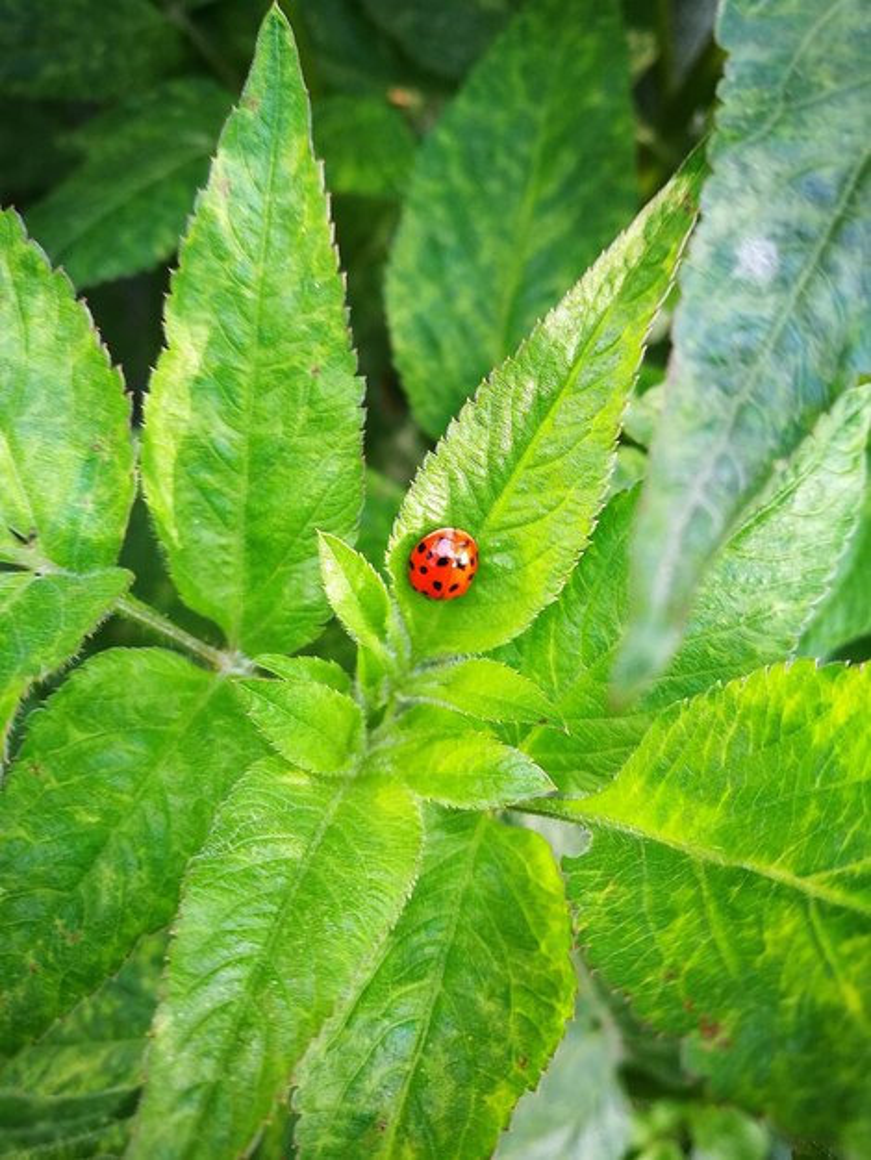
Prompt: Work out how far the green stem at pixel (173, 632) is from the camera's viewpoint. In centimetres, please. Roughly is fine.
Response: 17 centimetres

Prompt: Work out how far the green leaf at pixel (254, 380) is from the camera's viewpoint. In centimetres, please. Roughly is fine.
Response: 16 centimetres

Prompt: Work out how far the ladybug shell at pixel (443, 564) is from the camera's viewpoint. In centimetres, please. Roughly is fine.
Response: 15 centimetres

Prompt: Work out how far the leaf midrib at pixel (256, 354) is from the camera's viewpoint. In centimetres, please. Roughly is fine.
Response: 16 centimetres

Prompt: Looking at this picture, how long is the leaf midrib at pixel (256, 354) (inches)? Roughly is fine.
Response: 2 inches

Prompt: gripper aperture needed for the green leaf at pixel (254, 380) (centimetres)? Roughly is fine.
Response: 2 centimetres

